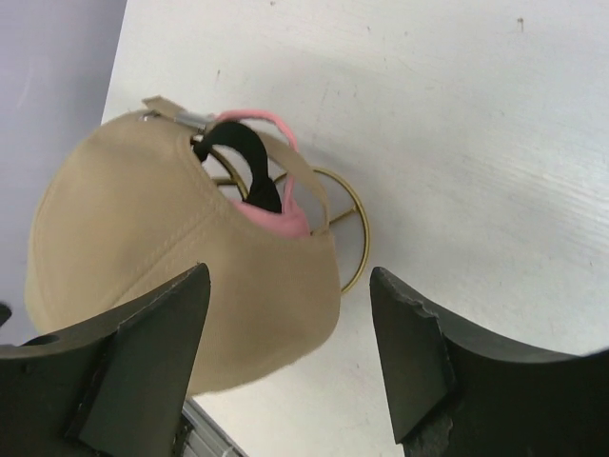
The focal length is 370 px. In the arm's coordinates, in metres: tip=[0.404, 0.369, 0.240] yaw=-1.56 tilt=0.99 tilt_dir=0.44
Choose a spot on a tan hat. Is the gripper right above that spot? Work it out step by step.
Tan hat: pixel (131, 211)
Where the gripper would land: (427, 248)
Gap right in the picture ≈ -0.076 m
Gap up in the picture ≈ 0.026 m
Picture right, in the arm's axes = (cos(yaw), sin(yaw)) = (cos(-1.56), sin(-1.56)) = (0.011, -1.000)
Picture up, in the arm's axes = (-sin(yaw), cos(yaw)) = (1.000, 0.011)
Move = gap right · picture right + gap up · picture up = -0.076 · (0.011, -1.000) + 0.026 · (1.000, 0.011) = (0.025, 0.076) m
Target = tip + move = (0.404, 0.369) + (0.025, 0.076) = (0.429, 0.445) m
Length of the move = √(0.025² + 0.076²) = 0.080 m
Lined up (within 0.02 m)? 0.080 ≥ 0.02, so no
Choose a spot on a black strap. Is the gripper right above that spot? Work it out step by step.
Black strap: pixel (229, 133)
Where the gripper would land: (427, 248)
Gap right in the picture ≈ -0.043 m
Gap up in the picture ≈ 0.063 m
Picture right, in the arm's axes = (cos(yaw), sin(yaw)) = (cos(-1.56), sin(-1.56)) = (0.011, -1.000)
Picture up, in the arm's axes = (-sin(yaw), cos(yaw)) = (1.000, 0.011)
Move = gap right · picture right + gap up · picture up = -0.043 · (0.011, -1.000) + 0.063 · (1.000, 0.011) = (0.063, 0.044) m
Target = tip + move = (0.404, 0.369) + (0.063, 0.044) = (0.467, 0.413) m
Length of the move = √(0.063² + 0.044²) = 0.077 m
Lined up (within 0.02 m)? 0.077 ≥ 0.02, so no
